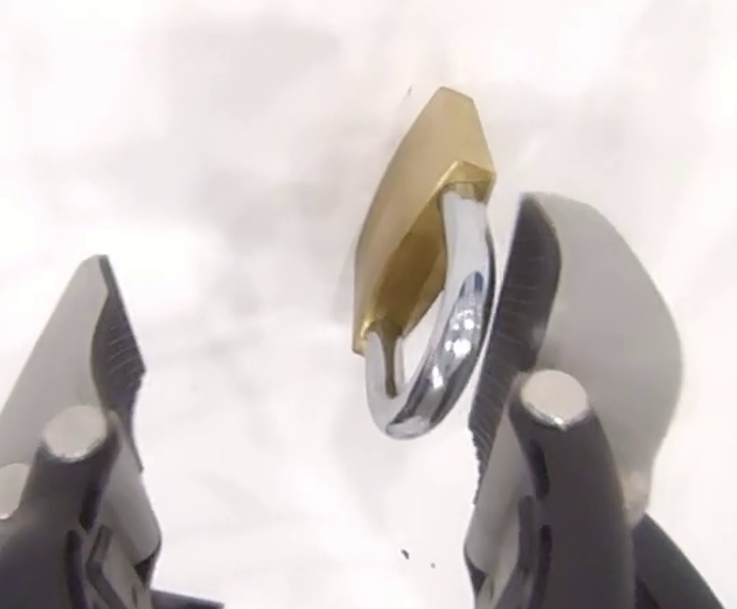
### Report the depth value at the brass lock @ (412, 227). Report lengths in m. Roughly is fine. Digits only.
0.11

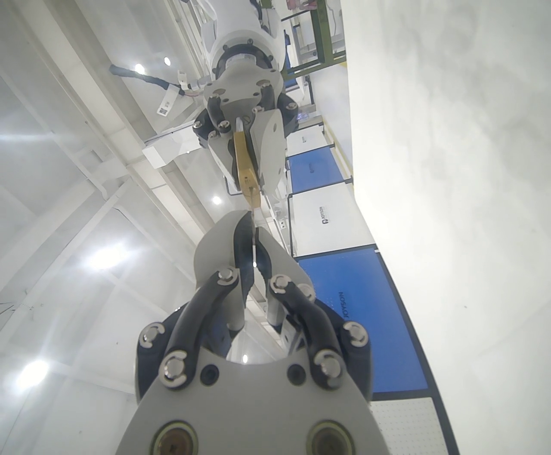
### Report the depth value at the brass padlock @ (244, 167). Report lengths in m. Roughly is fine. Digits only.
0.13

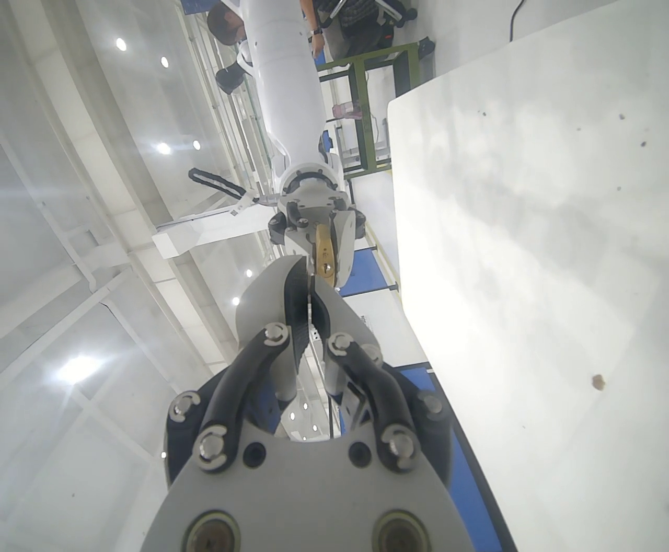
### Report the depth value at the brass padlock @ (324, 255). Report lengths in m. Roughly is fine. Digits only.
0.19

